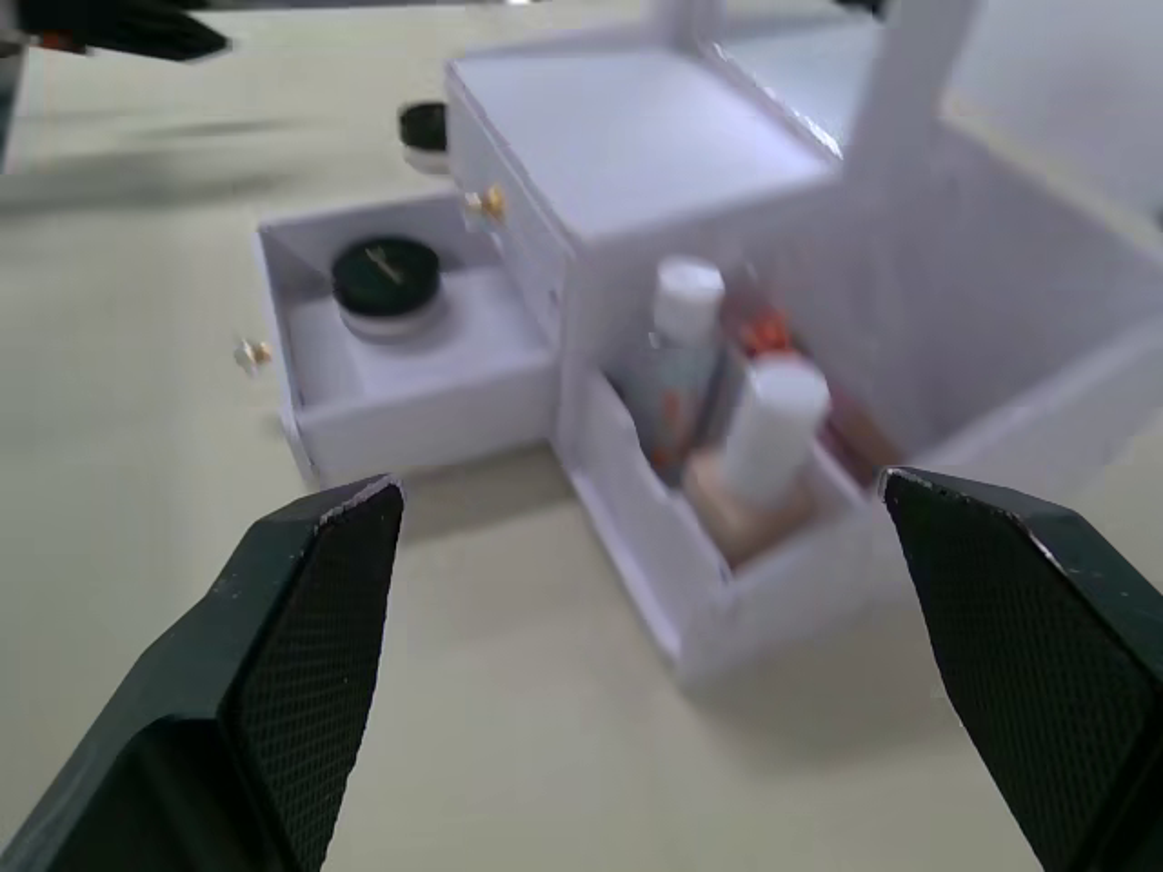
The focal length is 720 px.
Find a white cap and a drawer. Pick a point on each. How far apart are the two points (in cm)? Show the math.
White cap: at (693, 289), depth ≈ 25.1 cm
Drawer: at (522, 235), depth ≈ 30.0 cm
Gap in the image plane ≈ 7.2 cm
Depth gap = 30.0 − 25.1 = 4.9 cm
Straight-line distance = √(gap in the image plane² + depth gap²) = √(7.2² + 4.9²) = 8.7 cm
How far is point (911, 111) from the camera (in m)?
0.26
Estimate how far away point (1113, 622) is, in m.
0.06
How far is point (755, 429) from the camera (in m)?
0.22
